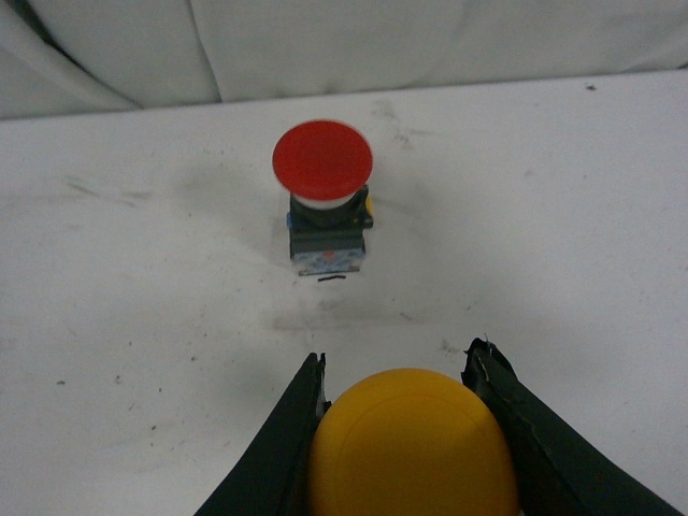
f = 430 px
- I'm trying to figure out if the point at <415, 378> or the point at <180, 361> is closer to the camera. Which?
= point at <415, 378>
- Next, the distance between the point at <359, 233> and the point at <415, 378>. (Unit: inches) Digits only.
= 4.6
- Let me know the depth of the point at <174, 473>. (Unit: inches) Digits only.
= 7.1
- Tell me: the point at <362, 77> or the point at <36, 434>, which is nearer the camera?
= point at <36, 434>
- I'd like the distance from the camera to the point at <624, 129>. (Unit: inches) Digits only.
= 10.9
